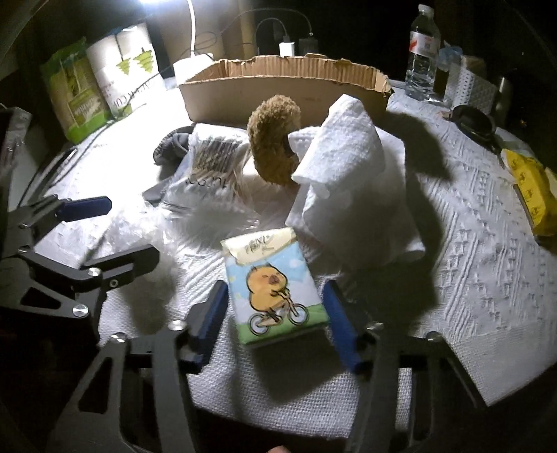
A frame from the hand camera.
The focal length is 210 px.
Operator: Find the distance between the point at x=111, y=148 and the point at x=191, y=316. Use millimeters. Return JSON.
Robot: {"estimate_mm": 354}
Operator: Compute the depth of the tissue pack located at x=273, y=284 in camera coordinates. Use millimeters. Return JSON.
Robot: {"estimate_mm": 108}
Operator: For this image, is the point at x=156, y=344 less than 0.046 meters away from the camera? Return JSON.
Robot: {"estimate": false}
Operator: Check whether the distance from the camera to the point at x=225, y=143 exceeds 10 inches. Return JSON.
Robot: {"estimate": false}
